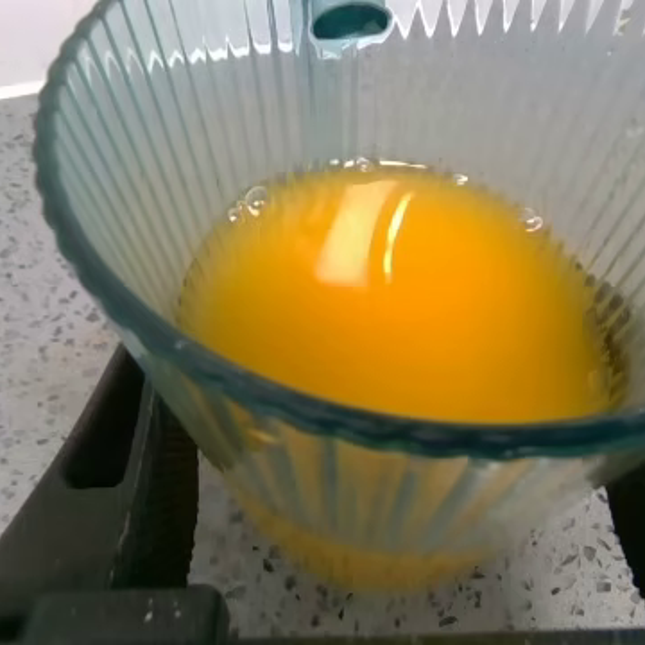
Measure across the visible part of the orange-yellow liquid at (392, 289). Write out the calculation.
True size ≈ 7.9 cm
Edges: (200, 253), (593, 327)
Apparent size = √((593 - 200)² + (327 - 253)²) = 400 px
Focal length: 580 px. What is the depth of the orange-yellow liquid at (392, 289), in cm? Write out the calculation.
Depth = focal length × true size / apparent size = 580 × 7.9 / 400 = 11.5 cm
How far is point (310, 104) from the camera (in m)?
0.121
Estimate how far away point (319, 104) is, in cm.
12.2
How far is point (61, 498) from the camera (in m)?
0.074
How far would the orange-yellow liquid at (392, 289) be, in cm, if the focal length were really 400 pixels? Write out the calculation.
Depth = focal length × true size / apparent size = 400 × 7.9 / 400 = 7.9 cm
